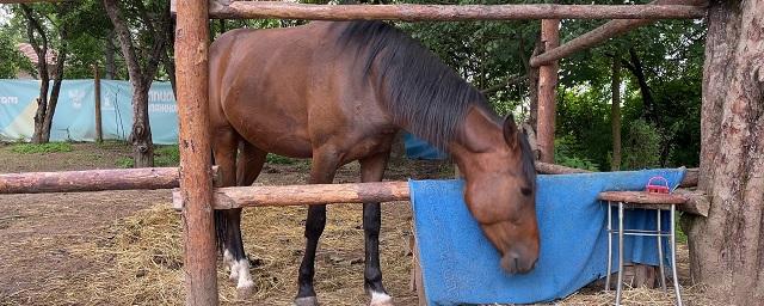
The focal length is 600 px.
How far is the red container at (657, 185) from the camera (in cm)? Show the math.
Edges: (645, 188), (670, 188)
Physical size ≈ 12.4 cm
Size in the image = 670 - 645 = 25 px
Depth = focal length · physical size / size in the image = 600 · 12.4 / 25 = 297.6 cm
